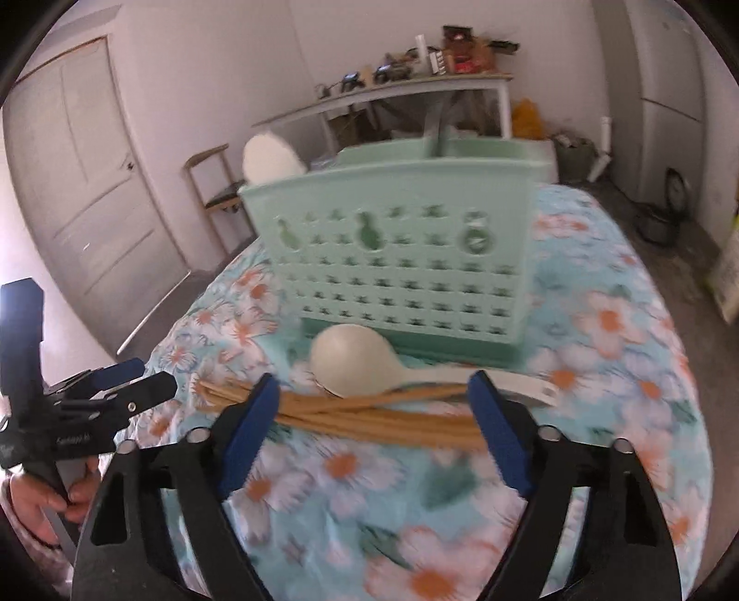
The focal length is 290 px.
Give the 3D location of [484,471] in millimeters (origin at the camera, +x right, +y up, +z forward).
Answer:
(61, -95, 133)

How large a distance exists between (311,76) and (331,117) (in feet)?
2.851

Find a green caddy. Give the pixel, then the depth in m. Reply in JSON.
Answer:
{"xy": [397, 259], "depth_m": 0.161}

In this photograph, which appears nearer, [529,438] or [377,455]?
[529,438]

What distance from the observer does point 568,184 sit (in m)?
1.497

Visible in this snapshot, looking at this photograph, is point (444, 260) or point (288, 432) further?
point (288, 432)

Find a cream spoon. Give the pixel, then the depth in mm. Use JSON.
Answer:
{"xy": [351, 361], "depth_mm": 197}

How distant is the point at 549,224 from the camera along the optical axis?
273 millimetres

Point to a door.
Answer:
(88, 176)

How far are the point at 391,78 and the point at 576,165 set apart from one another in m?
1.344

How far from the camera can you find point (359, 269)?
0.177m

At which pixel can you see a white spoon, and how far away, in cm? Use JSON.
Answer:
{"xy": [270, 160], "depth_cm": 18.1}

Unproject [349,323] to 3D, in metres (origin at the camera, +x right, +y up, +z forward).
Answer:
(-0.020, -0.015, 0.209)

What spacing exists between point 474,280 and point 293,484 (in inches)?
6.47

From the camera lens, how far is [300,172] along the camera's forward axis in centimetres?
20.4

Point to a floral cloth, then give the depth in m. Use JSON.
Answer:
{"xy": [601, 324], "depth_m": 0.175}

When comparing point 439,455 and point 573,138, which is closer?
point 439,455

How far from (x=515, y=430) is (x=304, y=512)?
13.4 centimetres

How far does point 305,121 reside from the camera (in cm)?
195.5

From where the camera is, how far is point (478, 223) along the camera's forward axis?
127 mm

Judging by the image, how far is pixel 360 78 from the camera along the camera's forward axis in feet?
4.078

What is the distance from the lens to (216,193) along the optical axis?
1489 millimetres
